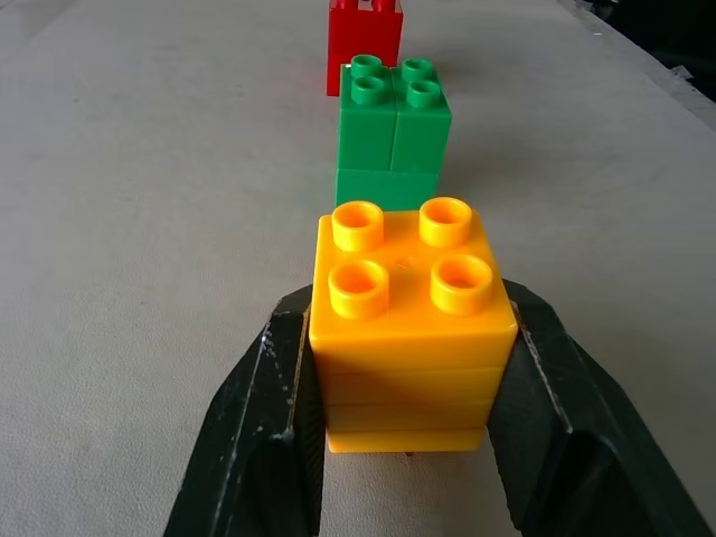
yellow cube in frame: Y
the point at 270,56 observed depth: 22 cm
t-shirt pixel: not found
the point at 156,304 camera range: 11 cm
